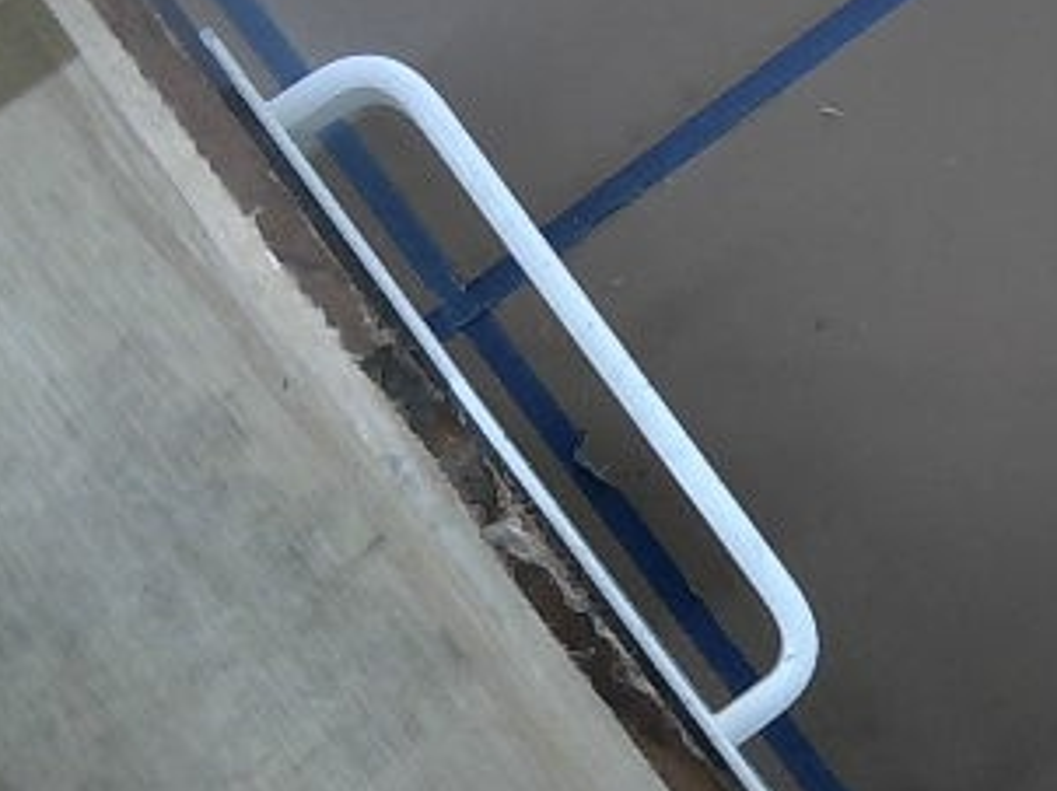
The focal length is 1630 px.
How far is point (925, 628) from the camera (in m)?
0.482
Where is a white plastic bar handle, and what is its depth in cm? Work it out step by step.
Position in the image: (351, 85)
Edge pixels: (318, 67), (786, 709)
Size in the image = sqrt((786 - 318)^2 + (709 - 67)^2) = 794 px
Real size ≈ 16.5 cm
Depth = focal length * real size / size in the image = 1630 * 16.5 / 794 = 33.9 cm
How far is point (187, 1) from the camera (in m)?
0.490
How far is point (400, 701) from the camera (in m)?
0.371
